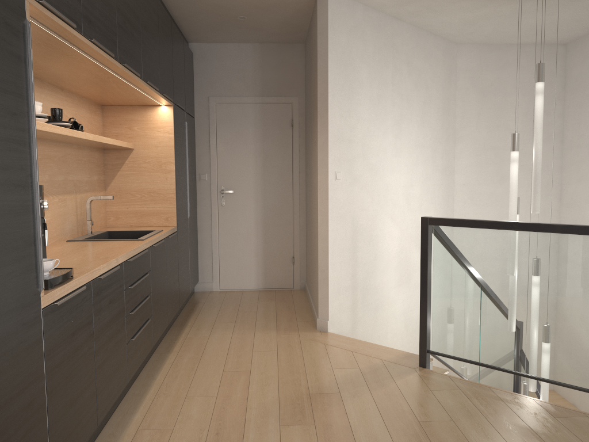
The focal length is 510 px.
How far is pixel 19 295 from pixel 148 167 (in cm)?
280

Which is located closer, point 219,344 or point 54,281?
point 54,281

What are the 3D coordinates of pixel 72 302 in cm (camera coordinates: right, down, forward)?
(-91, 33, 209)

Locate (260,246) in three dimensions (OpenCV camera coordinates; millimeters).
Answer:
(-381, 279, 5683)

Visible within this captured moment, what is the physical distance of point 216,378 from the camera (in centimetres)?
322

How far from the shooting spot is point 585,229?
8.78ft

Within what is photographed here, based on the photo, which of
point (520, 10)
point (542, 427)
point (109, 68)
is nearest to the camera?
point (542, 427)

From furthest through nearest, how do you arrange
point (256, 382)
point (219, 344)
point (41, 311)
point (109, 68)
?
point (219, 344) → point (256, 382) → point (109, 68) → point (41, 311)

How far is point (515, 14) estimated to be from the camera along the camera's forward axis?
15.0ft

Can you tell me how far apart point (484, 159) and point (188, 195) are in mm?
3272

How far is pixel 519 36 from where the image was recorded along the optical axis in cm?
531

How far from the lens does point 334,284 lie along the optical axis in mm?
4185

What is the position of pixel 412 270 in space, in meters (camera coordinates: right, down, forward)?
(1.19, 0.49, 5.13)

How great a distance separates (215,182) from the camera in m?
5.59

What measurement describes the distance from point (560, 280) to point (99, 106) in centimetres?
361

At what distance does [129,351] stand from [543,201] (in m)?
4.84

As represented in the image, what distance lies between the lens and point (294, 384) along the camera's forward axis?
3133 millimetres

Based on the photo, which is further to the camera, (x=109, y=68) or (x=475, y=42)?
(x=475, y=42)

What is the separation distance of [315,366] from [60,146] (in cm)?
226

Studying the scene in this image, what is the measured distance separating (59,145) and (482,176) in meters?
4.36

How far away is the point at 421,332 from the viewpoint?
3373 mm

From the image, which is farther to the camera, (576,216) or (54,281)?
(576,216)

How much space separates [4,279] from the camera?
1566 millimetres
